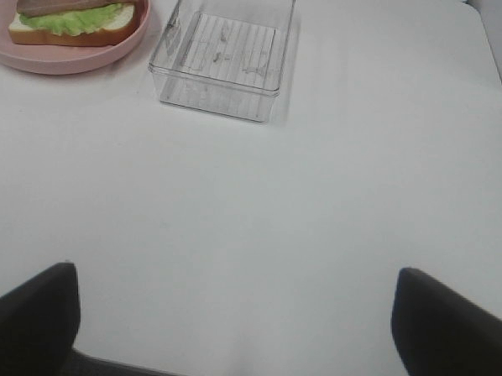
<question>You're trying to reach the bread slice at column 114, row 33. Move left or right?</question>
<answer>left</answer>
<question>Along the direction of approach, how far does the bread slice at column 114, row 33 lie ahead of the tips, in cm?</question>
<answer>approximately 40.2 centimeters</answer>
